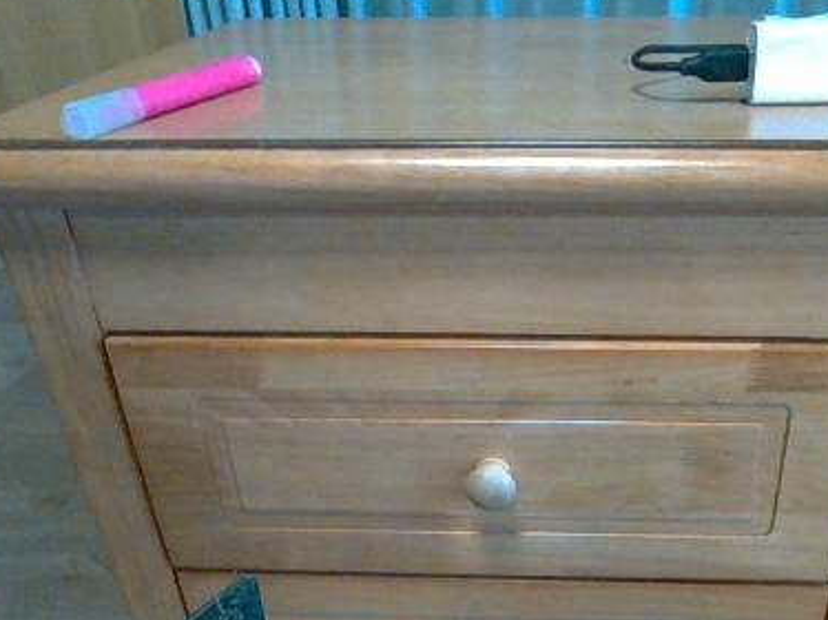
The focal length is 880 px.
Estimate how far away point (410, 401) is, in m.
0.434
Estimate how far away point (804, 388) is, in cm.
42.0
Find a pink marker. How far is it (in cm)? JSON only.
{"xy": [102, 114], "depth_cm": 37.8}
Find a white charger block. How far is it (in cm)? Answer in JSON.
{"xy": [800, 58], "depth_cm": 40.7}
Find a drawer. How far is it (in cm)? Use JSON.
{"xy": [324, 457], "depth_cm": 45.5}
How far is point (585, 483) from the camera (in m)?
0.454
